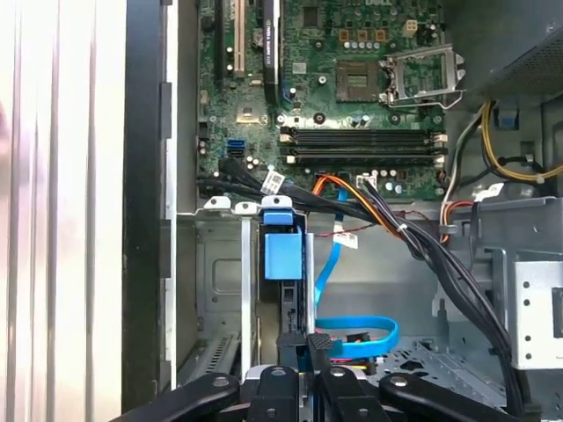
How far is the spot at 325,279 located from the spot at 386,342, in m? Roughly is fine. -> About 0.09 m
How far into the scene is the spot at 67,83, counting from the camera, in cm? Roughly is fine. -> About 36 cm
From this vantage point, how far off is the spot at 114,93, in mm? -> About 363 mm
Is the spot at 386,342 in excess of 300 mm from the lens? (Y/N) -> N
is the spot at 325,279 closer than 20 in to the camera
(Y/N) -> Y
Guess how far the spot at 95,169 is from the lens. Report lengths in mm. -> About 359 mm
